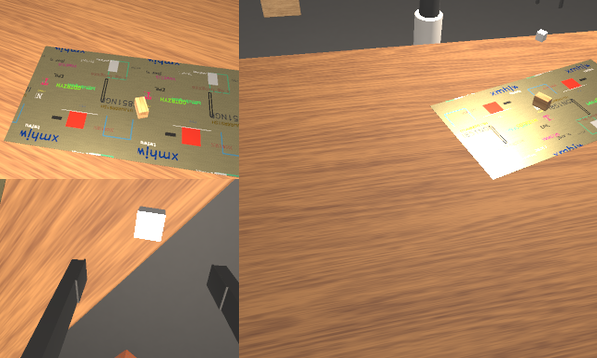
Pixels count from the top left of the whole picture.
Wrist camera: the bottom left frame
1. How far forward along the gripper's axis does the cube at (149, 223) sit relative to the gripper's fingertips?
Still 8.1 centimeters.
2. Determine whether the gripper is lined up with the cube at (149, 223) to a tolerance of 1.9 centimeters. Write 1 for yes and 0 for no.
1
